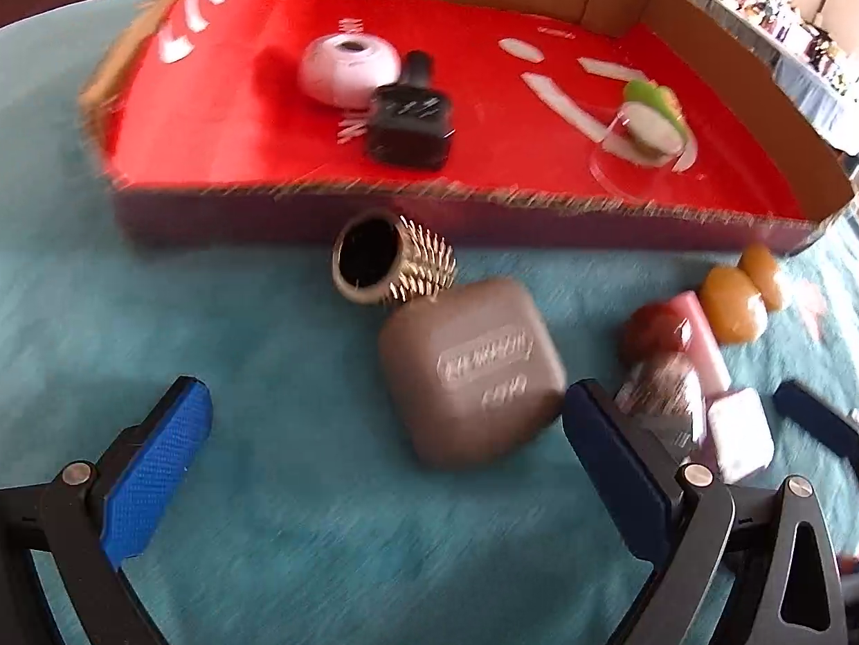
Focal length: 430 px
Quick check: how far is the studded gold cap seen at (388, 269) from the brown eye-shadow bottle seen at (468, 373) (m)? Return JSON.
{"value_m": 0.037}
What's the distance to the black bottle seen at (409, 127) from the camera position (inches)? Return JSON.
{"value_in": 6.3}
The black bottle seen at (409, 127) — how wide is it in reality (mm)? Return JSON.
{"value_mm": 33}
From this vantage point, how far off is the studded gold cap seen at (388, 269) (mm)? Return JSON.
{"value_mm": 120}
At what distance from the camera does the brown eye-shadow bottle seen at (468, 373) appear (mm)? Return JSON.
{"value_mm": 103}
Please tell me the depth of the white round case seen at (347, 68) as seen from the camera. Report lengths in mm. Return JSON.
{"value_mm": 176}
